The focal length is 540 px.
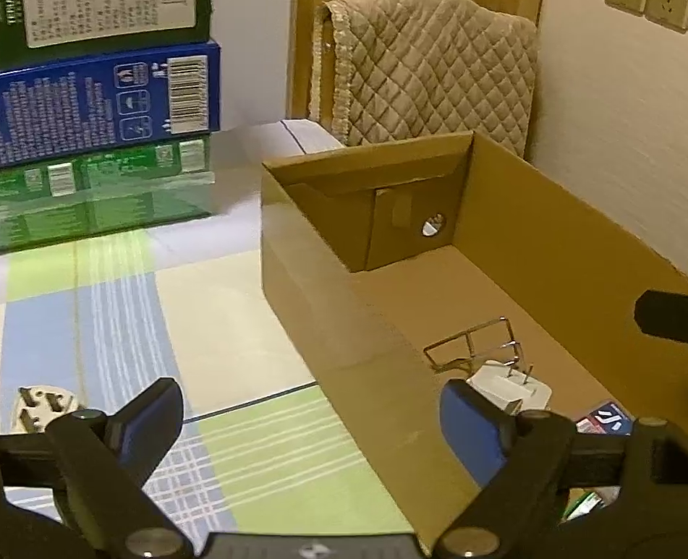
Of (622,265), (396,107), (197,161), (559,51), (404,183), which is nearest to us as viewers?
(622,265)

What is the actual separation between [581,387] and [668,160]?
55.3cm

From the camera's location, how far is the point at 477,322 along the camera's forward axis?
46.9 centimetres

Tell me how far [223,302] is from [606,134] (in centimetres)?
74.3

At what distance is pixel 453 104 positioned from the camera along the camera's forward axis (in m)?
0.82

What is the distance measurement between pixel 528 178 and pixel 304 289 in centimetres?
21.5

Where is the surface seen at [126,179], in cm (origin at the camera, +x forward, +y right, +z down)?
(48.7, -21.0, -9.6)

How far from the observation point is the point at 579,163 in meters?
0.92

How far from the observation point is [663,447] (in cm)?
8.3

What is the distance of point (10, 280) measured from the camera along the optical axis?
0.45 metres

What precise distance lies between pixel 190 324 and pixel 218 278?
62mm

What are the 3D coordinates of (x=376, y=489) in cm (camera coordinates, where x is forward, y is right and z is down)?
(33.3, 2.2, 13.6)

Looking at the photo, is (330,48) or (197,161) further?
(330,48)

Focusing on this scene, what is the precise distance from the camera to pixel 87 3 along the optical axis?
1.229 ft

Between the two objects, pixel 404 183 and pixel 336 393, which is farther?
pixel 404 183

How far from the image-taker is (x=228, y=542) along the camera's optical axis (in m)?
0.06

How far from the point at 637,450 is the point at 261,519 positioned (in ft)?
0.91

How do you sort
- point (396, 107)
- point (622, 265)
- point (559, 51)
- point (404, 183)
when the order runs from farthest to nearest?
1. point (559, 51)
2. point (396, 107)
3. point (404, 183)
4. point (622, 265)

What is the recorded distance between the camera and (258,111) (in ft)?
2.89

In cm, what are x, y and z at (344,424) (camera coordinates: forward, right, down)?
(37.4, 0.1, 10.2)

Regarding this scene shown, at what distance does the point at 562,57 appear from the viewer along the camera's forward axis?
2.885 feet

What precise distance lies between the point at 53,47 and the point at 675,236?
0.91 meters
